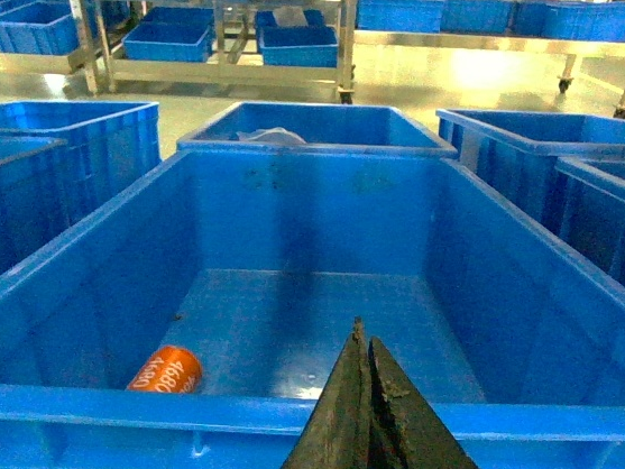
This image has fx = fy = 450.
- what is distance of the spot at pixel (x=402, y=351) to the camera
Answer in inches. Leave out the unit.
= 17.6
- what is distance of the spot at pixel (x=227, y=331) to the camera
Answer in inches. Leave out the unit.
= 18.2
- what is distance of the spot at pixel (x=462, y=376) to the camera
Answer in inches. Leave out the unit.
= 16.0
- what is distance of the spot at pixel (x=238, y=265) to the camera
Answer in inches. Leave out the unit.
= 22.5
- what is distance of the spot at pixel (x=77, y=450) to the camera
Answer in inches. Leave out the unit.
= 6.0
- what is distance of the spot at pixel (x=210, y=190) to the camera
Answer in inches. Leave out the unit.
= 21.2
